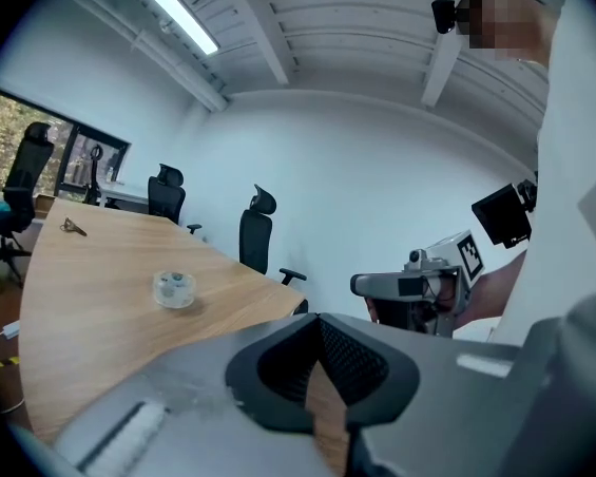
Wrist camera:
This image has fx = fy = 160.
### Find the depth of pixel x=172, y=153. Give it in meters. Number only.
2.08

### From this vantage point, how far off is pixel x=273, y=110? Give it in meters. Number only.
1.66

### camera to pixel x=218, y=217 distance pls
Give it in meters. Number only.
1.83

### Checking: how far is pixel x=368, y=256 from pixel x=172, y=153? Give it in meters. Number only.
3.20

